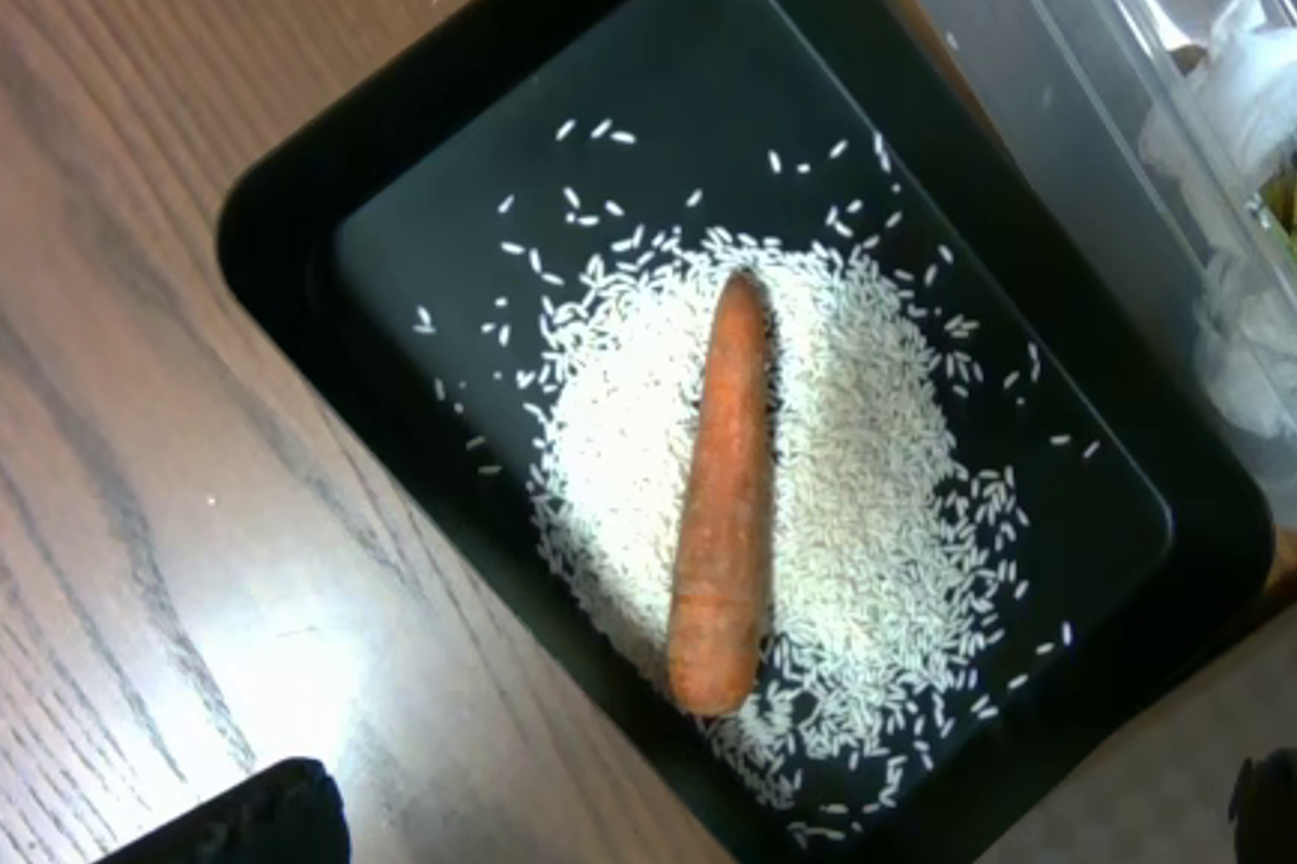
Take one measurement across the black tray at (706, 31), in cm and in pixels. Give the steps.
Actual size ≈ 27.3 cm
Edges: (452, 21), (1083, 751)
Size in the image = sqrt((1083 - 452)^2 + (751 - 21)^2) = 965 px
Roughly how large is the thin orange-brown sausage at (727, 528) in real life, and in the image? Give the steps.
Actual size ≈ 13.0 cm
Edges: (710, 716), (750, 278)
Size in the image = sqrt((750 - 710)^2 + (716 - 278)^2) = 440 px
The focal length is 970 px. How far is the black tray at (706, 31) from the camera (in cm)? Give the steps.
Distance from the camera = focal length * actual size / size in the image = 970 * 27.3 / 965 = 27.4 cm
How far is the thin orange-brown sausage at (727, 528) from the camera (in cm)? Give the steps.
Distance from the camera = focal length * actual size / size in the image = 970 * 13.0 / 440 = 28.7 cm
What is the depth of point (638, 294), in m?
0.298
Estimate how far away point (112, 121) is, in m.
0.276
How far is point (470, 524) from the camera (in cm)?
29.1
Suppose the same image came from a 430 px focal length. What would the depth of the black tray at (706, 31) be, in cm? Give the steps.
Distance from the camera = focal length * actual size / size in the image = 430 * 27.3 / 965 = 12.2 cm
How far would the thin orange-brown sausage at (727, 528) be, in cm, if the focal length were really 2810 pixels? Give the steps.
Distance from the camera = focal length * actual size / size in the image = 2810 * 13.0 / 440 = 83.0 cm
